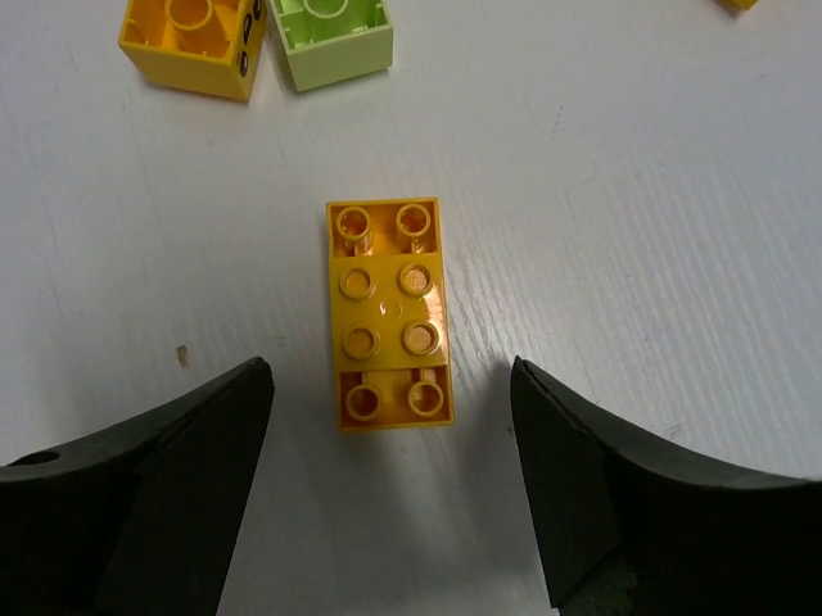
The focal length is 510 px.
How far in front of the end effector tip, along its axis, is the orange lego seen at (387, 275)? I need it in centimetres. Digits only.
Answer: 1.3
